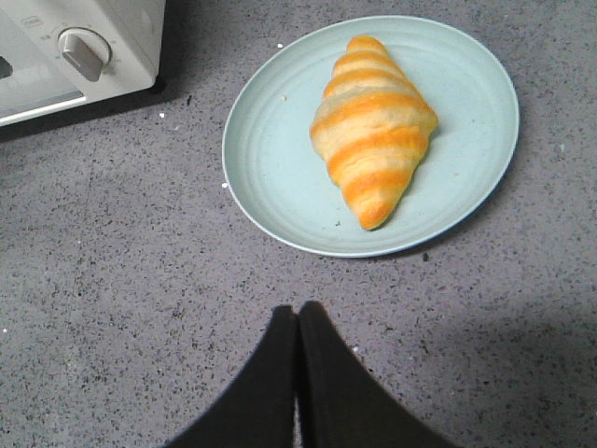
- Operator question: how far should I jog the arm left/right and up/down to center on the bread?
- Right by 1.9 inches / up by 0.9 inches.
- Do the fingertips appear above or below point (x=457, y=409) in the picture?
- Above.
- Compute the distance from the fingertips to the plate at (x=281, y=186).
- Approximately 9.0 inches.
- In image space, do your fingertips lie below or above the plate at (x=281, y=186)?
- Below.
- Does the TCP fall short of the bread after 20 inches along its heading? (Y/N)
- N.
